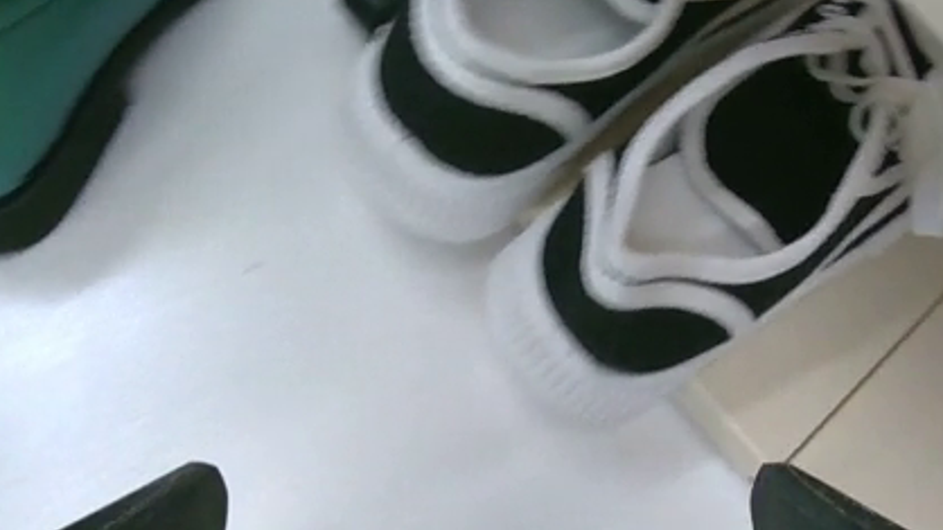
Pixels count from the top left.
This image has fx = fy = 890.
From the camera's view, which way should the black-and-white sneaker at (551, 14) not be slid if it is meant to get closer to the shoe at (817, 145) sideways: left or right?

left

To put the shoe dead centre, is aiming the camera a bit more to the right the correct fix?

yes

